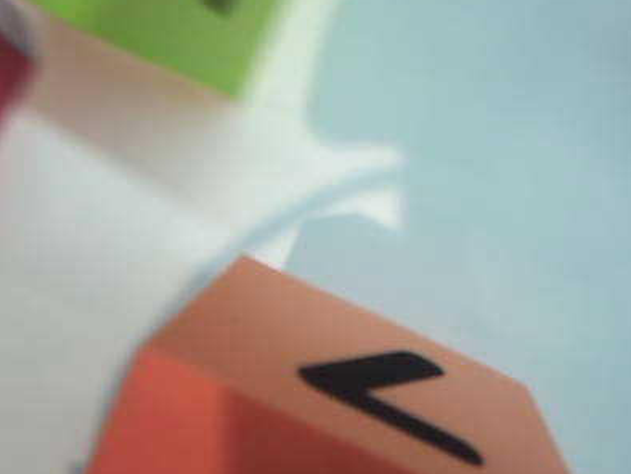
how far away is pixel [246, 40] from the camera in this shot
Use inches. 5.6 in
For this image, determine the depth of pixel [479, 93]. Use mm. 136 mm
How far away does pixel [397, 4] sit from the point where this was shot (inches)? 5.6 in
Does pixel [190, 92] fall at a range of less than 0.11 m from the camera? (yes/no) No
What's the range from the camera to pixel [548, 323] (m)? 0.132 m
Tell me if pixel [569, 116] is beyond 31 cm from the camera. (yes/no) No
